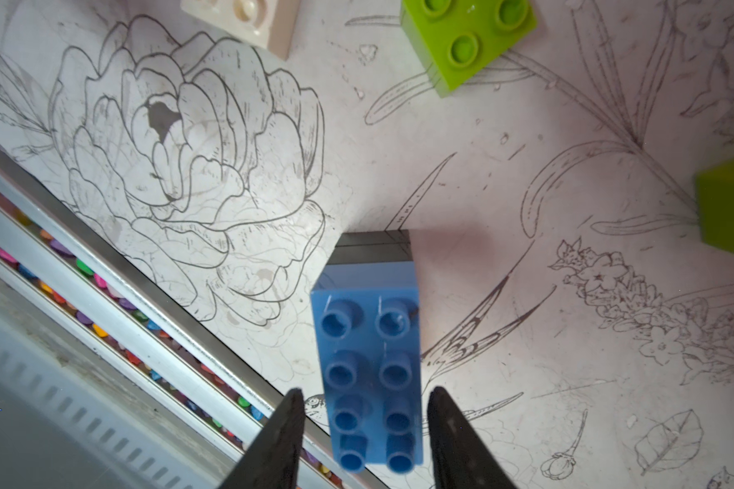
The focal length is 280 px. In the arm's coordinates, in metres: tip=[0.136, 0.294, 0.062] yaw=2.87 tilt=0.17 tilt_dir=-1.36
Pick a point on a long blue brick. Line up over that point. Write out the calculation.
Long blue brick: pixel (368, 345)
Spot straight below the gripper: (367, 405)
Error right in the image ≈ 0.000 m
Error up in the image ≈ 0.027 m
Image right, in the arm's axes = (cos(yaw), sin(yaw)) = (cos(2.87), sin(2.87)) = (-0.963, 0.268)
Image up, in the arm's axes = (-sin(yaw), cos(yaw)) = (-0.268, -0.963)
Move = error right * image right + error up * image up = 0.000 * (-0.963, 0.268) + 0.027 * (-0.268, -0.963) = (-0.007, -0.026) m
New position = tip + move = (0.136, 0.294) + (-0.007, -0.026) = (0.129, 0.268) m
Length of the move = sqrt((-0.007)^2 + (-0.026)^2) = 0.027 m
Lined up already (within 0.02 m)? 0.027 >= 0.02, so no
